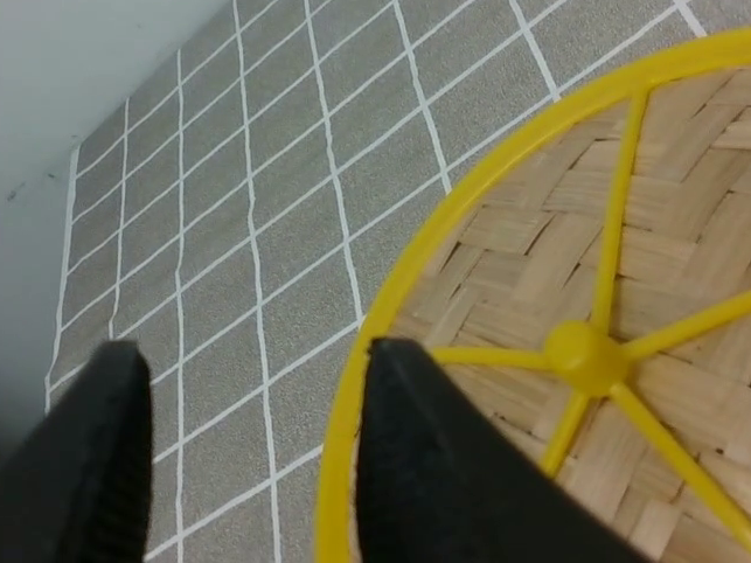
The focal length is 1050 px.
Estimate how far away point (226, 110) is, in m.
0.519
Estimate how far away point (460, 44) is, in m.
0.400
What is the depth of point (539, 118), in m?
0.323
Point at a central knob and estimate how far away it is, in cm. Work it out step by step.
Location: (583, 354)
Opposite edges: (566, 381), (605, 334)
Span in the image = √((605 − 566)² + (381 − 334)²) = 61 px
Real span ≈ 1.4 cm
Distance = focal length × real span / span in the image = 1050 × 1.4 / 61 = 24.1 cm
